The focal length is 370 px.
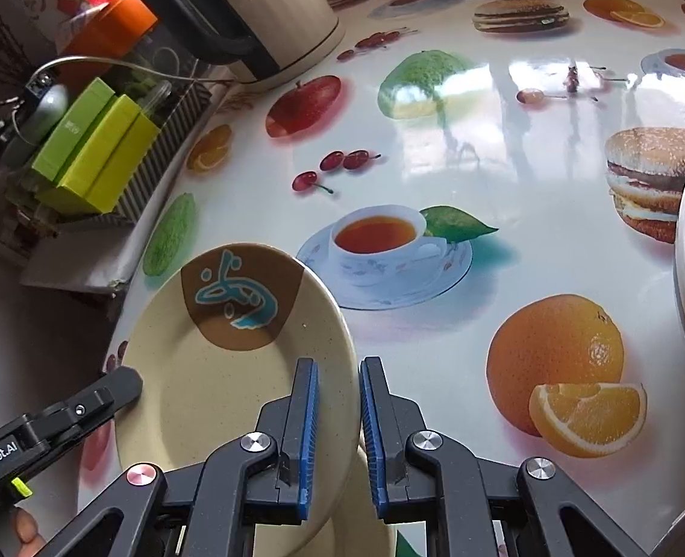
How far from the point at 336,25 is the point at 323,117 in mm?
160

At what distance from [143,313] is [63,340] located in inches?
37.70

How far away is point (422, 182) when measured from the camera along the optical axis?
0.22 metres

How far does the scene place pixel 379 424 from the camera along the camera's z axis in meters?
0.08

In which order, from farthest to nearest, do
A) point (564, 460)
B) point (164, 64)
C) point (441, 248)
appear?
1. point (164, 64)
2. point (441, 248)
3. point (564, 460)

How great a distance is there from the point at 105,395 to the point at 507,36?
14.80 inches

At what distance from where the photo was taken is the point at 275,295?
153mm

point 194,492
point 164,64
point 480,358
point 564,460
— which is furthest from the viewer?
point 164,64

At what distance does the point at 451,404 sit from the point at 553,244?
0.302 feet

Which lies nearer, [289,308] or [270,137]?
[289,308]

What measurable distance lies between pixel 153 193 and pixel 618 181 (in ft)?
1.52

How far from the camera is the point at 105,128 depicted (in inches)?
14.53

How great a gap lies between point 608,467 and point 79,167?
1.760 feet

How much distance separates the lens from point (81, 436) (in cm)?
13.8

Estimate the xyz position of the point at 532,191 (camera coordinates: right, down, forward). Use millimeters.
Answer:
(104, -47, 178)

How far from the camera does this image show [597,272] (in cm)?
14.5

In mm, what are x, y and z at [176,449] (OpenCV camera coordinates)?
(-81, 84, 154)

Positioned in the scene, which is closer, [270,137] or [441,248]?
[441,248]

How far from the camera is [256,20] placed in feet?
0.96

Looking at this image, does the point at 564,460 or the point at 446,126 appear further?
the point at 446,126

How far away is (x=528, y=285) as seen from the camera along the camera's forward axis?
16.1 cm

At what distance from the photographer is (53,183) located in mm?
368

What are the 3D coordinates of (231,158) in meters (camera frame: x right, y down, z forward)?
(-0.107, -0.116, 0.334)
